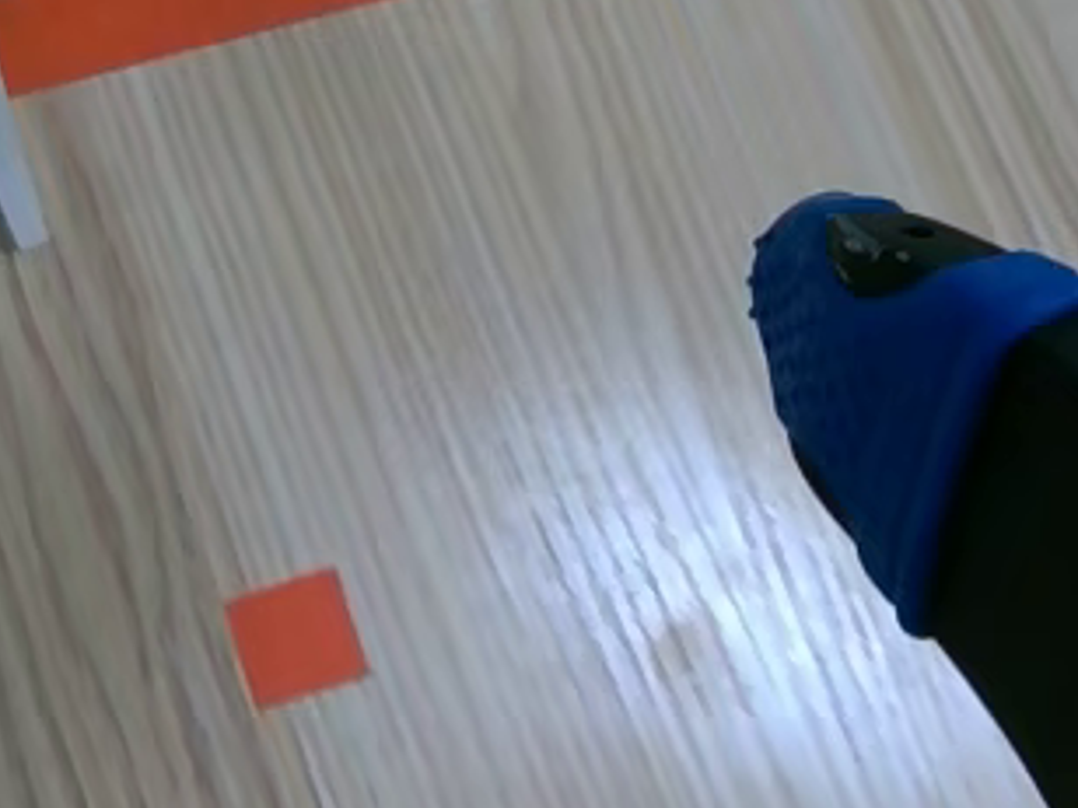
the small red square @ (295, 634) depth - 23.6 centimeters.
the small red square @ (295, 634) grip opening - 2.0 centimeters.
